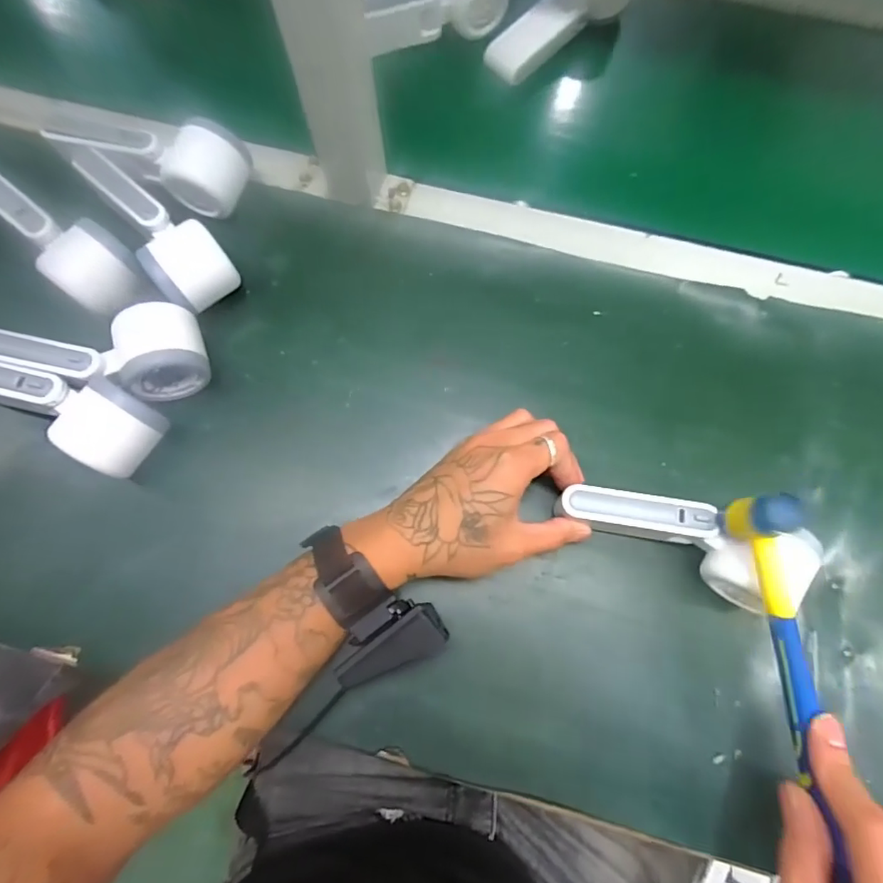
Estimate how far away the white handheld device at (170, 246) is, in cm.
41.6
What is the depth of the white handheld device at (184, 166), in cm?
42.5
